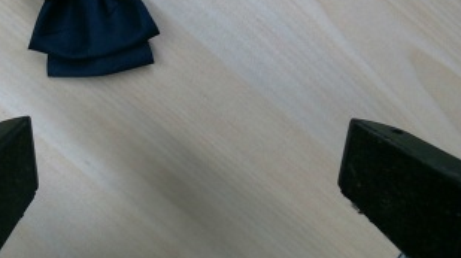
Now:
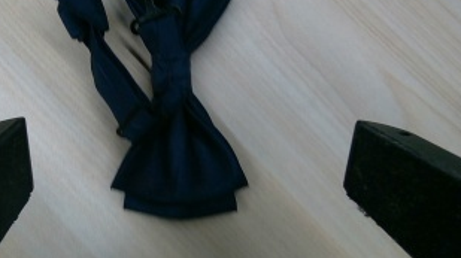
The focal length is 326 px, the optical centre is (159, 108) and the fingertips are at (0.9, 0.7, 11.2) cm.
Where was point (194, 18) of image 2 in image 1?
out of view
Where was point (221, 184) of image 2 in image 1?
[134, 35]
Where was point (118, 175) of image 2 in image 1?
[34, 35]
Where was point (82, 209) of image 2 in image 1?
[10, 83]
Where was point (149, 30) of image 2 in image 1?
out of view
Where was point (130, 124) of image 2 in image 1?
out of view
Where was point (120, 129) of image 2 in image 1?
out of view
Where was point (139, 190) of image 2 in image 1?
[57, 49]
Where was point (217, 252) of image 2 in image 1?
[141, 108]
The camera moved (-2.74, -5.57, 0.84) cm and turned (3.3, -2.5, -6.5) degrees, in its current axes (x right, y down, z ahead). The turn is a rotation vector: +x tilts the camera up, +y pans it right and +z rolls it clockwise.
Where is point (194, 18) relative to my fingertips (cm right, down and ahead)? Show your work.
Same point in image 1: out of view, so can't triangulate
Depth by eye ≈ 14.1 cm
Right of the camera = (x - centre x) × depth / focal length = (194 - 159) × 14.1 / 326 = 1.5 cm
Down from the camera = (y - centre y) × depth / focal length = (18 - 108) × 14.1 / 326 = -3.9 cm
Offset = (right, down, depth) - fingertips = (1.5, -3.9, 14.1) - (0.9, 0.7, 11.2) = (0.6, -4.6, 2.9) cm
Would the fingertips close on that exact spot? no
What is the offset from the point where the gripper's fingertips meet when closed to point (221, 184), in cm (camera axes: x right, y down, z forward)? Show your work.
Same point in image 1: (134, 35)
Lens distortion: small
Without the rotation = (134, 35) rotated by (-3.3, 2.5, 6.5) degrees = (156, 53)
Shift in y = 53 - 184 = -131 px
Pixels from centre = 53 - 108 = -55 px
Depth = (focal length × move down - pixels from centre × move ahead) / shift = (326 × (-5.57) - (-55) × 0.84) / (-131) = (-1815.82 - (-46.2)) / (-131) = -1769.62 / (-131) = 13.5 cm
Right of the camera = (x - centre x) × depth / focal length = (221 - 159) × 13.5 / 326 = 2.6 cm
Down from the camera = (y - centre y) × depth / focal length = (184 - 108) × 13.5 / 326 = 3.1 cm
Offset = (right, down, depth) - fingertips = (2.6, 3.1, 13.5) - (0.9, 0.7, 11.2) = (1.7, 2.4, 2.3) cm
Would the fingertips close on that exact spot? no
